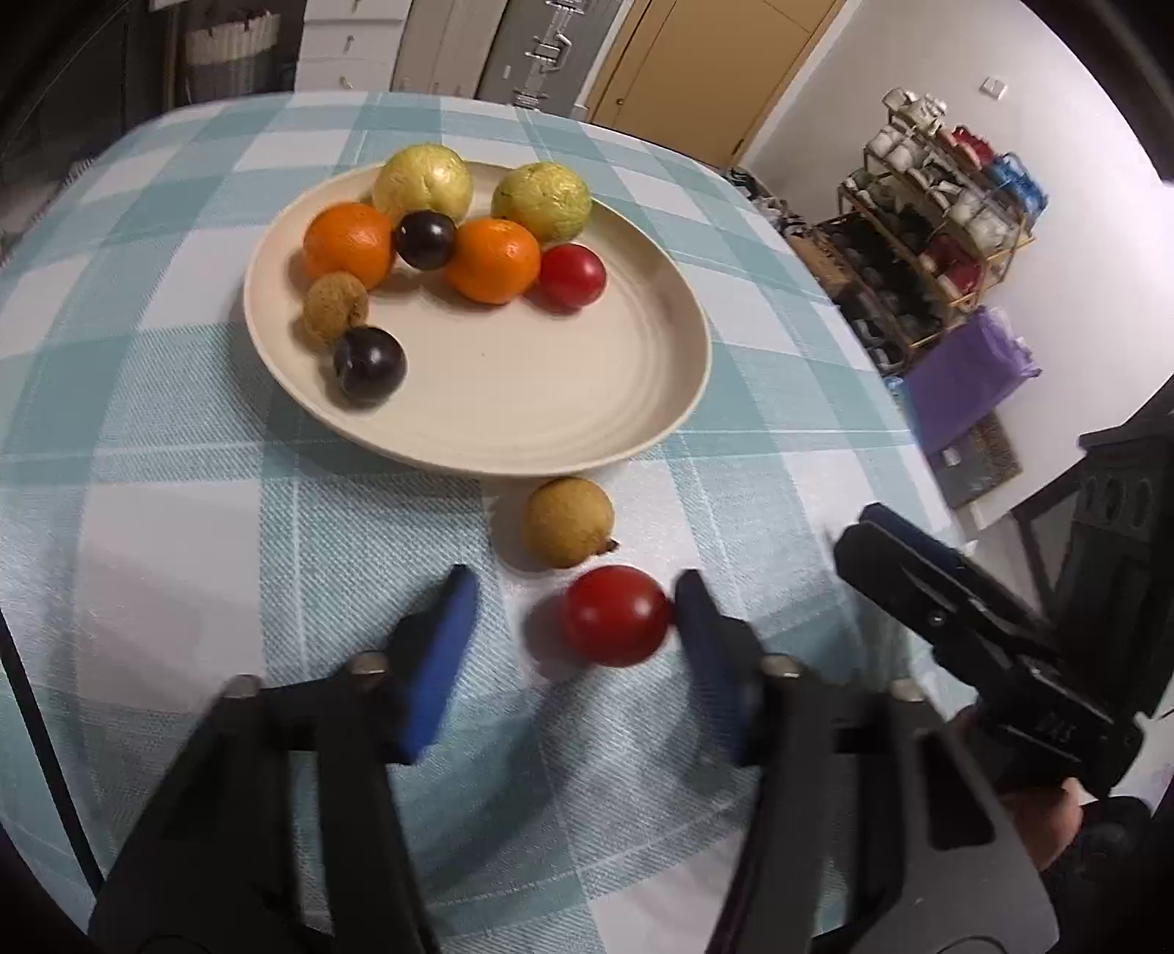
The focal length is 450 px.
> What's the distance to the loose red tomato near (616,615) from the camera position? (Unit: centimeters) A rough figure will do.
11 centimeters
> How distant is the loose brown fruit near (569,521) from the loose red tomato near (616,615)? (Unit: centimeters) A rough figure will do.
3 centimeters
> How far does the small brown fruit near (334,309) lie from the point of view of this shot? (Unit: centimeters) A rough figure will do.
13 centimeters
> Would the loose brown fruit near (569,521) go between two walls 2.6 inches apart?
yes
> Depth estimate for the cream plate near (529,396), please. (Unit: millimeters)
166 millimeters
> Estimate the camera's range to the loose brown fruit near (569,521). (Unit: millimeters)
122 millimeters
